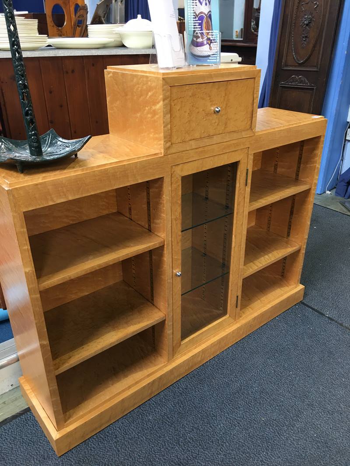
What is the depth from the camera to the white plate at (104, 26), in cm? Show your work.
Edges: (87, 26), (123, 25)
Actual span parallel to the image plane ≈ 18.2 cm
Apparent span = sqrt((123 - 87)^2 + (26 - 25)^2) = 36 px
Focal length ≈ 370 px
Distance from the camera = focal length * actual span / apparent span = 370 * 18.2 / 36 = 187.1 cm
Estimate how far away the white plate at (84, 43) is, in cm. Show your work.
Edges: (48, 43), (112, 43)
Actual span parallel to the image plane ≈ 31.3 cm
Apparent span = 112 - 48 = 64 px
Distance from the camera = focal length * actual span / apparent span = 370 * 31.3 / 64 = 181.0 cm
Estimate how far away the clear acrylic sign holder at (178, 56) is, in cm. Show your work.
Edges: (149, 55), (185, 55)
Actual span parallel to the image plane ≈ 11.6 cm
Apparent span = 185 - 149 = 36 px
Distance from the camera = focal length * actual span / apparent span = 370 * 11.6 / 36 = 119.2 cm
